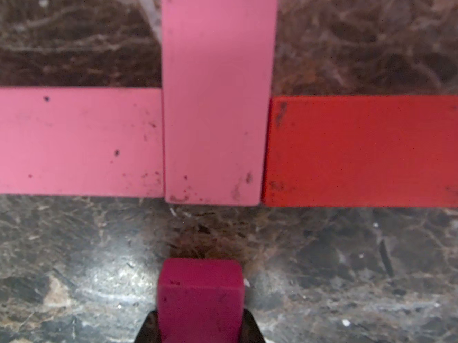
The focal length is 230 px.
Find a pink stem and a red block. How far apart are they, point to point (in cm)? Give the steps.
Pink stem: pixel (217, 93), depth ≈ 6.2 cm
Red block: pixel (381, 150), depth ≈ 6.5 cm
Gap in the image plane ≈ 4.8 cm
Depth gap = 6.5 - 6.2 = 0.3 cm
Straight-line distance = √(gap in the image plane² + depth gap²) = √(4.8² + 0.3²) = 4.8 cm
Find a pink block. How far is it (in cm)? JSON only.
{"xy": [57, 140], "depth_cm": 6.7}
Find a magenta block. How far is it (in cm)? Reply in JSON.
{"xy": [199, 290], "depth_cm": 7.7}
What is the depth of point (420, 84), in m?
0.074
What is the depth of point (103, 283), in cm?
9.7
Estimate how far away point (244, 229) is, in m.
0.088
